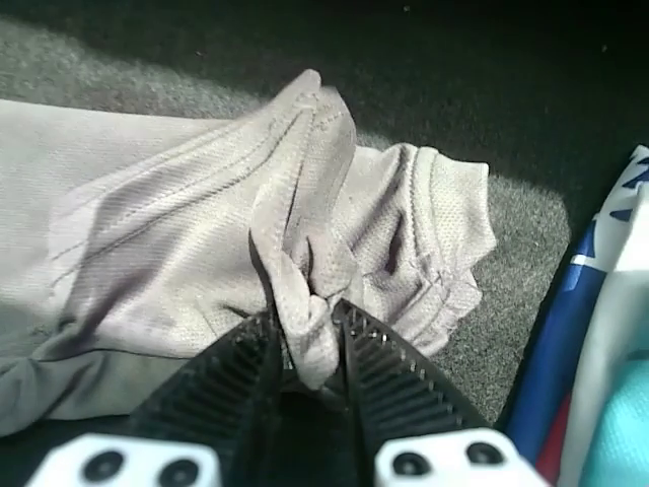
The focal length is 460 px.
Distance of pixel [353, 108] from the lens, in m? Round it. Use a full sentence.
Pixel [353, 108] lies at roughly 0.20 m from the camera.
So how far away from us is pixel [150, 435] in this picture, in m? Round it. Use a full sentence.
The distance between the lens and pixel [150, 435] is 0.08 m.
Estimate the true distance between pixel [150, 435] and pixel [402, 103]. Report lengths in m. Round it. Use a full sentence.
Measured point to point, pixel [150, 435] and pixel [402, 103] are 0.16 m apart.
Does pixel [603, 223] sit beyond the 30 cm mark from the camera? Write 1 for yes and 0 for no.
0
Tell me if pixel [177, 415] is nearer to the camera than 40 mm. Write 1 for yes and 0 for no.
0
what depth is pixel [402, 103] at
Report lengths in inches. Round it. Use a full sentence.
Pixel [402, 103] lies at roughly 8 in from the camera.
